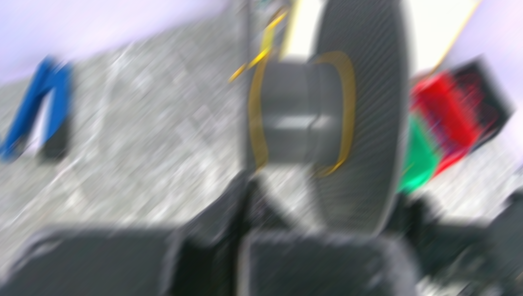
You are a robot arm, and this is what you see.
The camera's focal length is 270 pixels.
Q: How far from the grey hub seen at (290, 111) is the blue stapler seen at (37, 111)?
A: The segment joining the blue stapler seen at (37, 111) and the grey hub seen at (290, 111) has a length of 40.7 centimetres.
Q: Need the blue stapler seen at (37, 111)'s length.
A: The overall length of the blue stapler seen at (37, 111) works out to 13.3 centimetres.
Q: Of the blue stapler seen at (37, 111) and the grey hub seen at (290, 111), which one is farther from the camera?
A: Of the two, the grey hub seen at (290, 111) and the blue stapler seen at (37, 111), the farther is the blue stapler.
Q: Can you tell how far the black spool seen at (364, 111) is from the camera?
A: In camera coordinates, the black spool seen at (364, 111) has a depth of 14.3 centimetres.
